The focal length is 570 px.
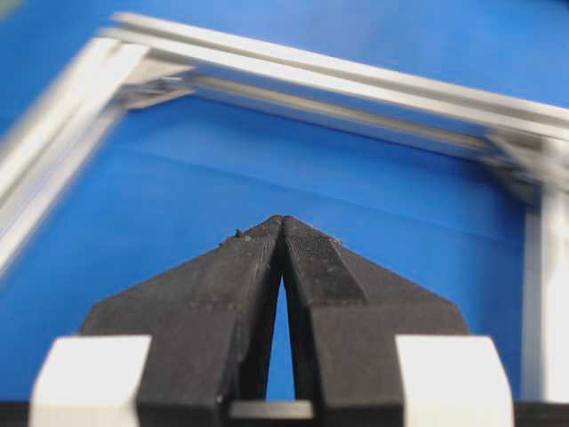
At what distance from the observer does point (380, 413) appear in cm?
6.1

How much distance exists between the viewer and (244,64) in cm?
32.3

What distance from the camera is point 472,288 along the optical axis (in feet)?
0.880

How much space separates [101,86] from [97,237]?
8.7cm

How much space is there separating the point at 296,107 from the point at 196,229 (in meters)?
0.099

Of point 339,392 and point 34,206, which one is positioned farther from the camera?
point 34,206

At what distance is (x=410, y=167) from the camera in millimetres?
320

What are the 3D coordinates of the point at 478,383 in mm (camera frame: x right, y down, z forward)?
(23, 19, 62)

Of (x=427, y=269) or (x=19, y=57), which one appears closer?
(x=427, y=269)

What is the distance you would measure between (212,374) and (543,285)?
221 millimetres

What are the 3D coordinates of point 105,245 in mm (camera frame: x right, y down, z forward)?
(-81, 17, 270)

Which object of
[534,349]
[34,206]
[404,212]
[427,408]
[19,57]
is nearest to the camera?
[427,408]

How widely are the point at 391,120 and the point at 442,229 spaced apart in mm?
73

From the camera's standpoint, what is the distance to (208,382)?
6.2 centimetres

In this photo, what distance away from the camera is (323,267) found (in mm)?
99

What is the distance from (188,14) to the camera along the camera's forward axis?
0.405m

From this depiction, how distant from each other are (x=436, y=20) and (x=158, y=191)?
0.258 meters

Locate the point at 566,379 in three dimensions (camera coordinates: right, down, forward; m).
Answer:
(0.114, 0.066, 0.220)

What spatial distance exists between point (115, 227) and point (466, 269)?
0.173 meters

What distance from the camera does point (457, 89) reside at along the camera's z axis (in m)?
0.323

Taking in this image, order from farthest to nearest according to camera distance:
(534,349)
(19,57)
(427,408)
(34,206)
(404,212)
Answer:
(19,57), (404,212), (34,206), (534,349), (427,408)

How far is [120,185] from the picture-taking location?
29.5 centimetres
